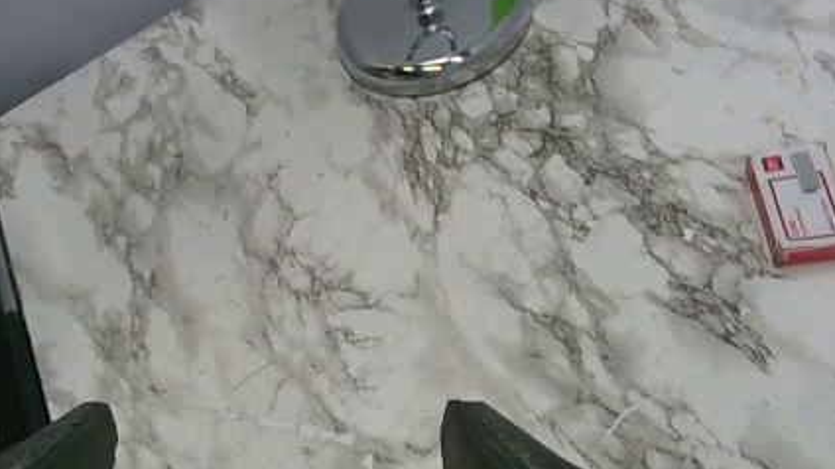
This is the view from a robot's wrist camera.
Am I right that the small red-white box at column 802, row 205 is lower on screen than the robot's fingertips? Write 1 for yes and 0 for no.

0

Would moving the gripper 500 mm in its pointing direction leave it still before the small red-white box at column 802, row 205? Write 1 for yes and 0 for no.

0

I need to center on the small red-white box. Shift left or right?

Right

